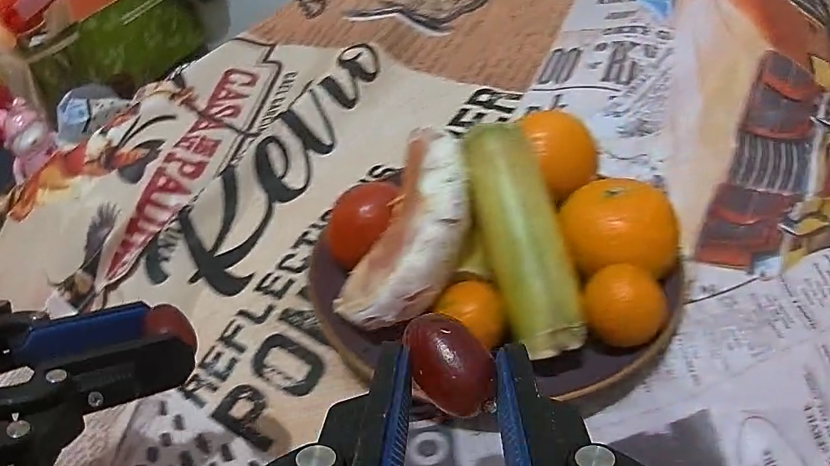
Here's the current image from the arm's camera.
width of the long green fruit @ (515, 215):
34mm
depth to the tomato @ (362, 212):
252mm
Euclidean the tomato @ (362, 212)–the long green fruit @ (515, 215):
77mm
